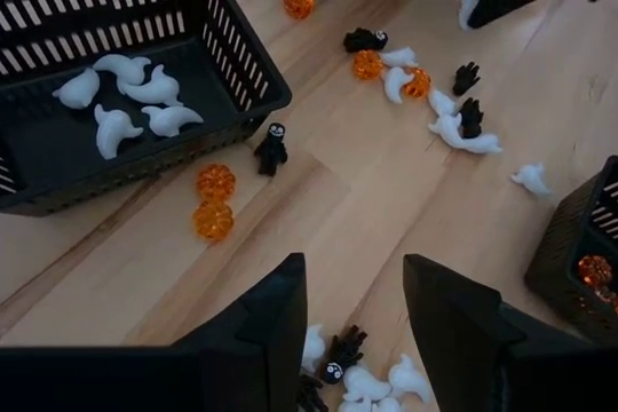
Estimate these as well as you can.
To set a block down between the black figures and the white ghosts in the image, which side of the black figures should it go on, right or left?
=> Left.
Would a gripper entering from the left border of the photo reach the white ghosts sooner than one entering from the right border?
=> Yes.
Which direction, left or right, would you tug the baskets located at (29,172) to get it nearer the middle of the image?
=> Right.
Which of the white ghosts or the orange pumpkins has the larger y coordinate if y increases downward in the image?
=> The orange pumpkins.
